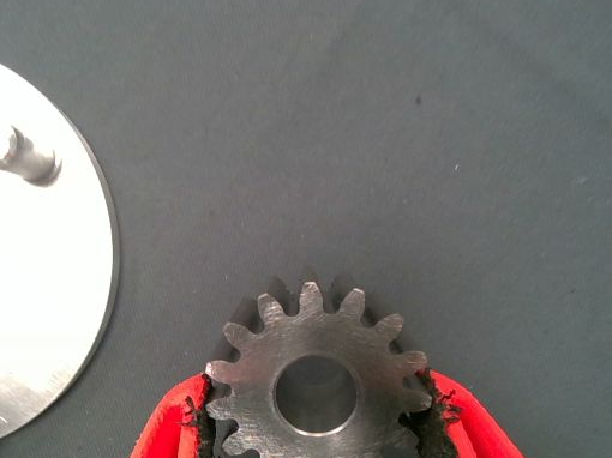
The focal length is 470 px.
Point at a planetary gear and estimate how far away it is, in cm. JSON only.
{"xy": [325, 332], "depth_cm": 8.2}
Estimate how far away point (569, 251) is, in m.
0.16
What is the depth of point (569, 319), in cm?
15.8
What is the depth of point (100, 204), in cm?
15.0
